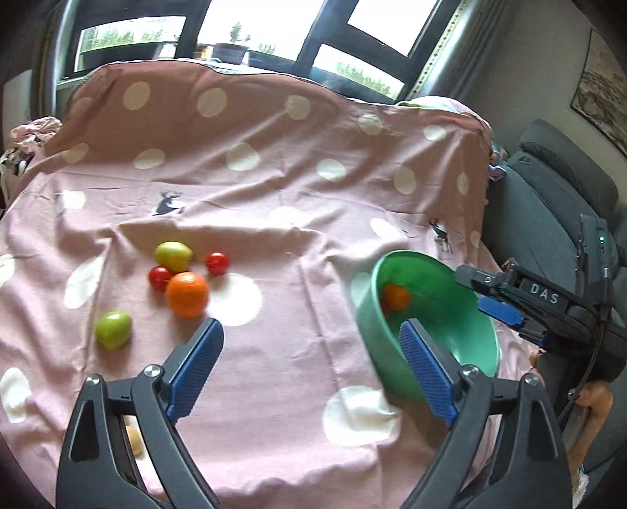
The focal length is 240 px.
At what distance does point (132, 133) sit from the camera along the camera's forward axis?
1.135 feet

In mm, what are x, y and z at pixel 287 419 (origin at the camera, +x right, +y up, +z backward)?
(-24, -149, -182)

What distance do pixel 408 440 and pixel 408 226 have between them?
450 mm

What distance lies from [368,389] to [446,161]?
597mm

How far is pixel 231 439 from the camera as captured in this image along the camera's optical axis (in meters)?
0.152

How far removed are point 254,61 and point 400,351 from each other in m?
1.312

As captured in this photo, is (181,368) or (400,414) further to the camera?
(400,414)

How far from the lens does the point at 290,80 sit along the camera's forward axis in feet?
1.512

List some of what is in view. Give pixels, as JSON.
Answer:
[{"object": "small tan fruit", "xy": [134, 440]}, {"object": "grey sofa", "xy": [556, 188]}]

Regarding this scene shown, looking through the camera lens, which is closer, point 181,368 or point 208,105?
point 181,368

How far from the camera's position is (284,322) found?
0.255 m

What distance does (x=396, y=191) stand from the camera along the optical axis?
0.552 m

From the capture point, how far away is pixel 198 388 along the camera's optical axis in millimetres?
79

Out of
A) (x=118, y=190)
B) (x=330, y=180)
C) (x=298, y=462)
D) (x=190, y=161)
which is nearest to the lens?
(x=298, y=462)

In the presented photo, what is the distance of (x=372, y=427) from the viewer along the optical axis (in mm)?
177

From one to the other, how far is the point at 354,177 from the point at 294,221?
0.230 m

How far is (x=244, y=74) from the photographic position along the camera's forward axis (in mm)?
416

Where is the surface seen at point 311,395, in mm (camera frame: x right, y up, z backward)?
(-3, -134, -204)
